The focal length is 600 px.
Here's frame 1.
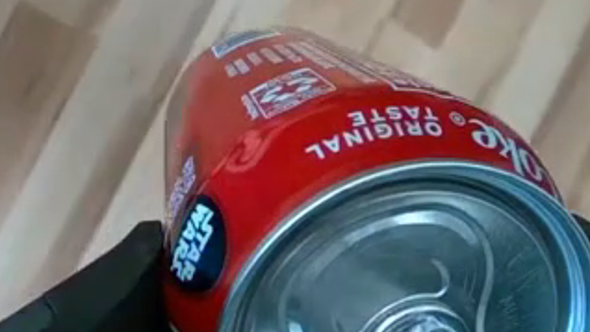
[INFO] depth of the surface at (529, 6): 39cm
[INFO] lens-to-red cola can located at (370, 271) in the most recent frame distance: 8cm
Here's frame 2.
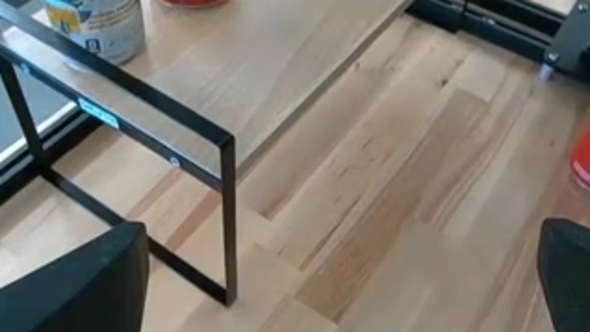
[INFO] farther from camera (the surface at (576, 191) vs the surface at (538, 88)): the surface at (538, 88)
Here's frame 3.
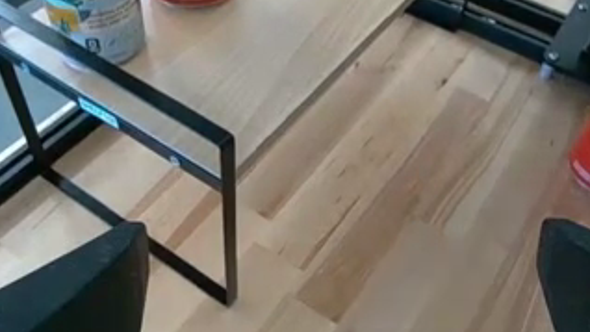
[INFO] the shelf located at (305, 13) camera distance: 43cm
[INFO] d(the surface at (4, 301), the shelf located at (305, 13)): 38cm
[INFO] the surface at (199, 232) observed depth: 48cm
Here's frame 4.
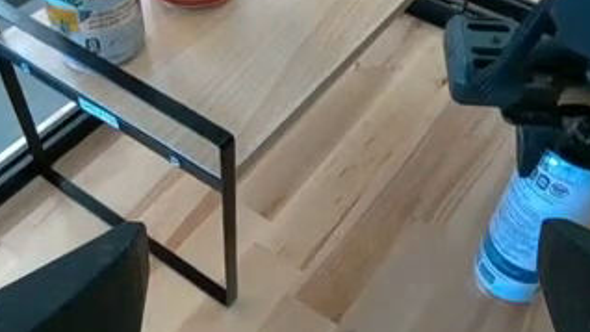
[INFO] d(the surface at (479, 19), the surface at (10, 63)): 31cm
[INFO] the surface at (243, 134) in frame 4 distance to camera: 35cm
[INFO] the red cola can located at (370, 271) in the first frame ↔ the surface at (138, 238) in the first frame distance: 4cm
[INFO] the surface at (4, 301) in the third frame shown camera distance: 8cm
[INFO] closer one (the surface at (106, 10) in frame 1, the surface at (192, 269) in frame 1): the surface at (192, 269) in frame 1
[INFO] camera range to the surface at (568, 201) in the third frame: 52cm
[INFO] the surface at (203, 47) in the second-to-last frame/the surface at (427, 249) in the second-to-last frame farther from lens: the surface at (427, 249) in the second-to-last frame
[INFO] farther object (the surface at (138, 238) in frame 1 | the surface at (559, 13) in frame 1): the surface at (559, 13) in frame 1
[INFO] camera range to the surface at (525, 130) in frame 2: 58cm
